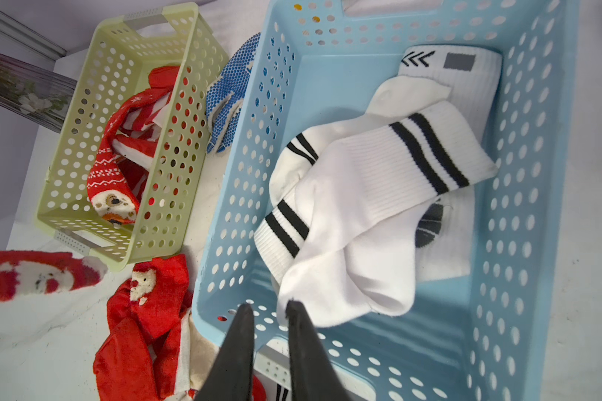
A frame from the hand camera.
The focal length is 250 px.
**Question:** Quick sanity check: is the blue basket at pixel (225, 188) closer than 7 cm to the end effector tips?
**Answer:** No.

